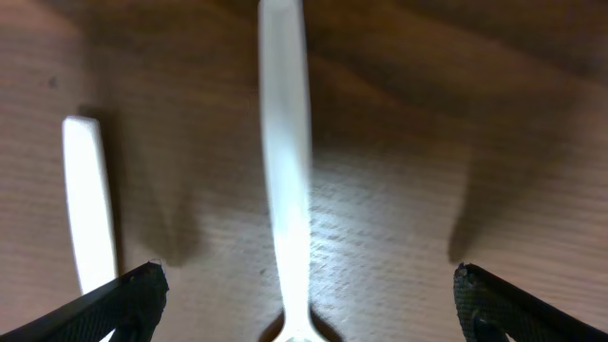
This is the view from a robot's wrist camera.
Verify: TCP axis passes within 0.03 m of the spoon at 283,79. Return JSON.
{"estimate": false}

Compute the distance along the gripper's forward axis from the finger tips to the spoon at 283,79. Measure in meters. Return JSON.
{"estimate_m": 0.005}

